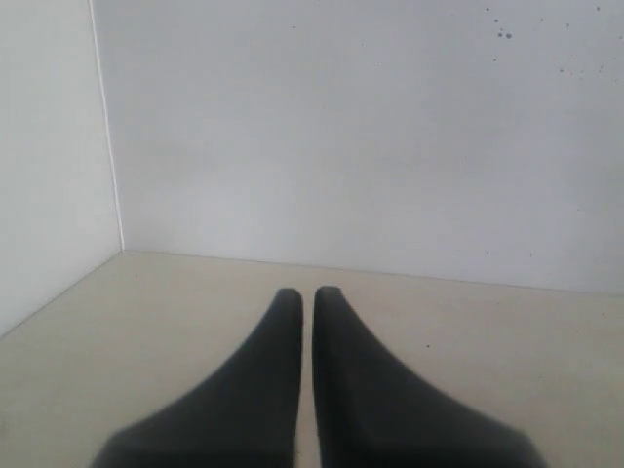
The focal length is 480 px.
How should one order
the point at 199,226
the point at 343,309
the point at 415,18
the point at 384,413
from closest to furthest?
the point at 384,413 < the point at 343,309 < the point at 415,18 < the point at 199,226

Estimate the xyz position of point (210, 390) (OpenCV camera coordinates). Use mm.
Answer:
(-14, 26, 70)

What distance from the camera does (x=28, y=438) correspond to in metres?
0.40

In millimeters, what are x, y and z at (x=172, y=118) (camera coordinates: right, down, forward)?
(-193, -131, 671)

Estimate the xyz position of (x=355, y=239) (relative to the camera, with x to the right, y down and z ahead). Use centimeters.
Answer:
(6.4, 3.8, 68.0)

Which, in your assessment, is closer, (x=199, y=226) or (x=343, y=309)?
(x=343, y=309)

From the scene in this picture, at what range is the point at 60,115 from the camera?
1.972 feet

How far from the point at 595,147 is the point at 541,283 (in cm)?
18.8

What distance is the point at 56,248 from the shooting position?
61.8 centimetres

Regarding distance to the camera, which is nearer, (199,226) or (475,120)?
(475,120)

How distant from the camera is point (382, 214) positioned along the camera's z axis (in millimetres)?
658

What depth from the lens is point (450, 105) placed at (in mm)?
591

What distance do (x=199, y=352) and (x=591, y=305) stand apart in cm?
48.9

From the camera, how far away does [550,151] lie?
23.07 inches

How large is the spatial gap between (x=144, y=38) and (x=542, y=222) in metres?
0.57

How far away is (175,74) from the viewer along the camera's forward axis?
0.65 meters

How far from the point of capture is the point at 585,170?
1.919 ft

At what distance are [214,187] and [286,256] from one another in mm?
147

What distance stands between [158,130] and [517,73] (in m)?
0.47

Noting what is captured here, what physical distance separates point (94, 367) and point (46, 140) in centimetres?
27.8

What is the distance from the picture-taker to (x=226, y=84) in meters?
0.64

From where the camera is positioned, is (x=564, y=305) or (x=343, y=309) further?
(x=564, y=305)

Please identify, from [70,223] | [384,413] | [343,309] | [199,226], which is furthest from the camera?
[199,226]
